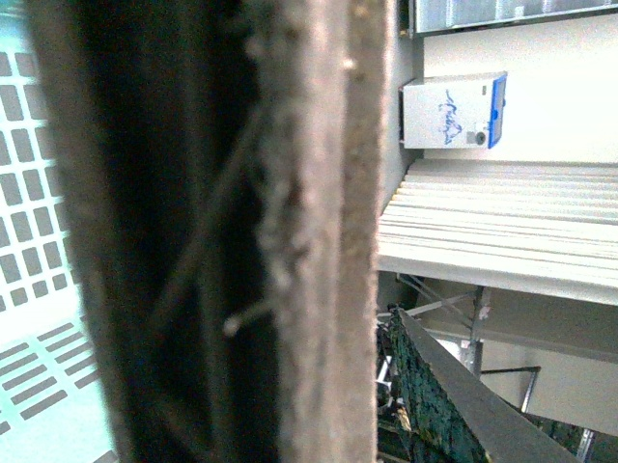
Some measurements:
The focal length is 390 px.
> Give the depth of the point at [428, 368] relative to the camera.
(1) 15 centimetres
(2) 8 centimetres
(2)
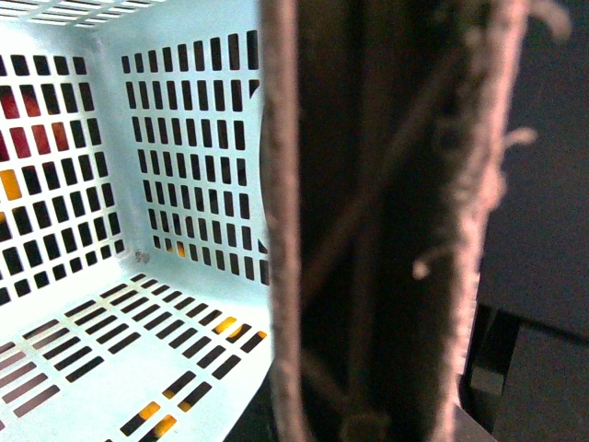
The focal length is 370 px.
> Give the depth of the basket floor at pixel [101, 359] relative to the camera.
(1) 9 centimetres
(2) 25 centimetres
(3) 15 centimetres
(2)
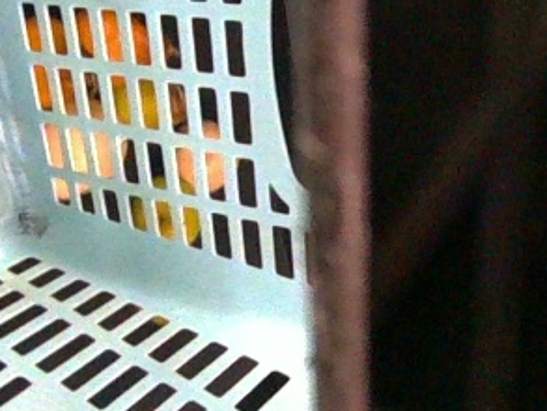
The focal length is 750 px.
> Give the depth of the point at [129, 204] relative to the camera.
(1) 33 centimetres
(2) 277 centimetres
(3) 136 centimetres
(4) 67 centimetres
(1)
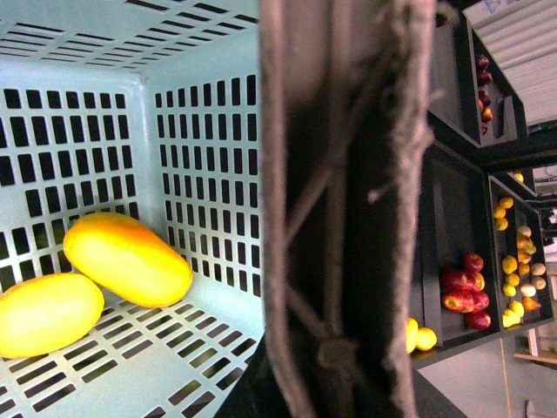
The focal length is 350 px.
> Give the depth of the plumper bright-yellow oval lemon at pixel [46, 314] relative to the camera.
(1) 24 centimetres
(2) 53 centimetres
(1)
